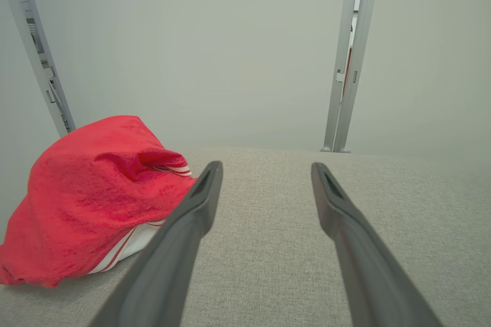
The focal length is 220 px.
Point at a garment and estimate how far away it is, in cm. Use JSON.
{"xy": [109, 183], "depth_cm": 22.6}
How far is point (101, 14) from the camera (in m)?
0.682
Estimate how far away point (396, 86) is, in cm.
67.7
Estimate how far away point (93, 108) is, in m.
0.838
